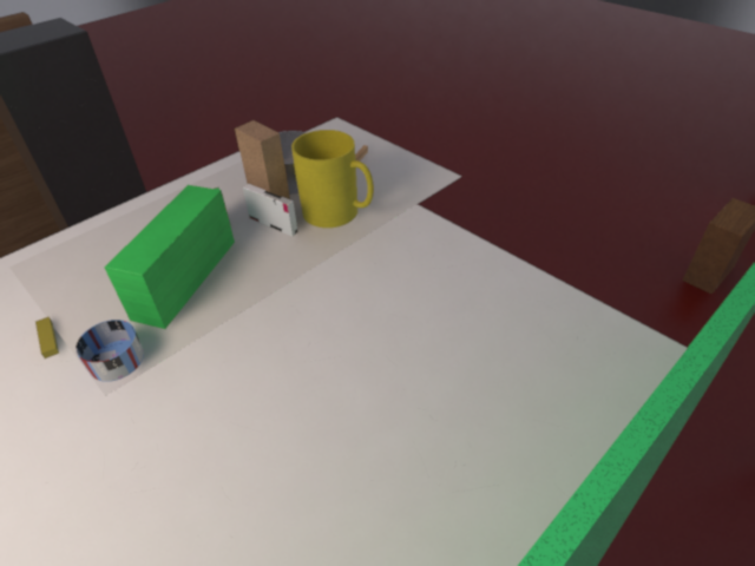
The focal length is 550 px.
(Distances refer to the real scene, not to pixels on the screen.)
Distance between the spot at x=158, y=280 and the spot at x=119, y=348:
0.102 m
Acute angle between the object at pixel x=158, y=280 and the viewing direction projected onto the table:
19 deg
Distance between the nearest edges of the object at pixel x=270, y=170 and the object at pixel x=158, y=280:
0.077 m
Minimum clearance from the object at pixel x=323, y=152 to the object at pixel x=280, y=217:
0.026 m
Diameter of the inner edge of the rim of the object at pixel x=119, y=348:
0.066 m
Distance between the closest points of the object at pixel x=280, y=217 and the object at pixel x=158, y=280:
0.058 m
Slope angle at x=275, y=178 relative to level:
90 deg
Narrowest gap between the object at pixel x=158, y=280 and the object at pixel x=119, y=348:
0.028 m
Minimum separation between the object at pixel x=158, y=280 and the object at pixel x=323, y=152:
0.115 m
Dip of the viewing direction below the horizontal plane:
43 deg
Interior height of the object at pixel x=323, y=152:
0.117 m
